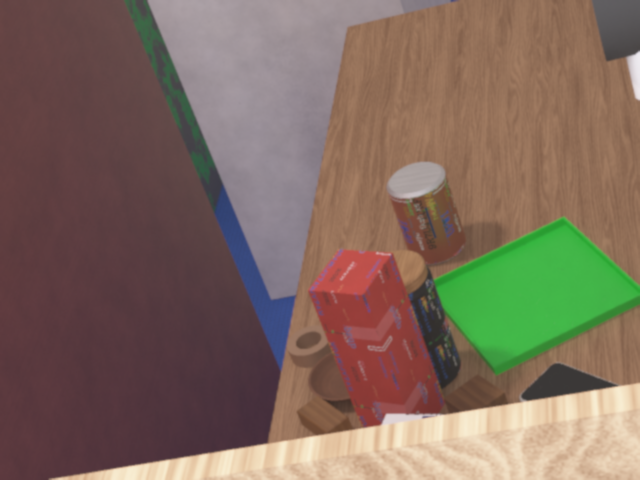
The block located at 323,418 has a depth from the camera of 5 feet.
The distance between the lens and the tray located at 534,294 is 6 feet.
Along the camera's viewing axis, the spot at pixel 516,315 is 6 feet out.
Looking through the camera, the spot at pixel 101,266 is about 7 feet away.
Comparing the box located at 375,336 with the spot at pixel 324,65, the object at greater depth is the spot at pixel 324,65.
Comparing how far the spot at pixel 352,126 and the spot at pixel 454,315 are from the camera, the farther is the spot at pixel 352,126.
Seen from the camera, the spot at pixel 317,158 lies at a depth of 10 feet.
